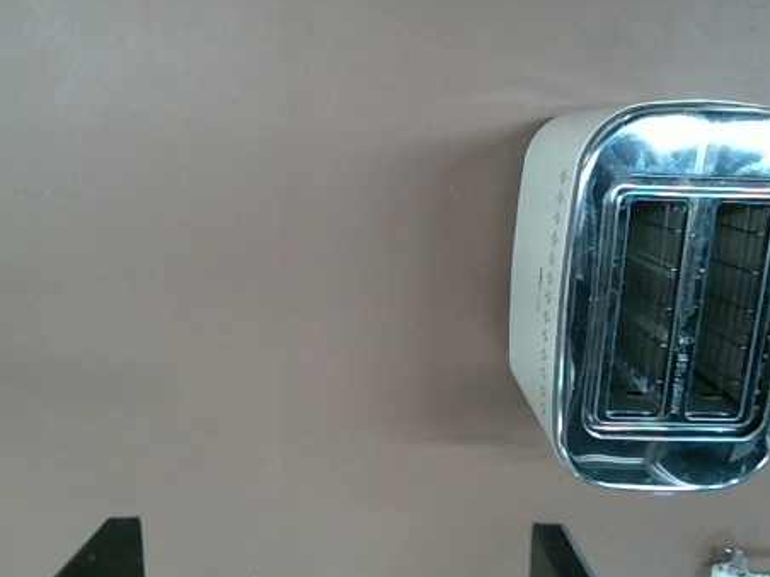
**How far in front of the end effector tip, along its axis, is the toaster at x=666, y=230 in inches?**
9.8

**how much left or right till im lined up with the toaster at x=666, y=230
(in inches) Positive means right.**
+7.3

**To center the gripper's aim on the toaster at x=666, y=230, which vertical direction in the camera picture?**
up

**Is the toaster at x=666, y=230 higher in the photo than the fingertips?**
yes

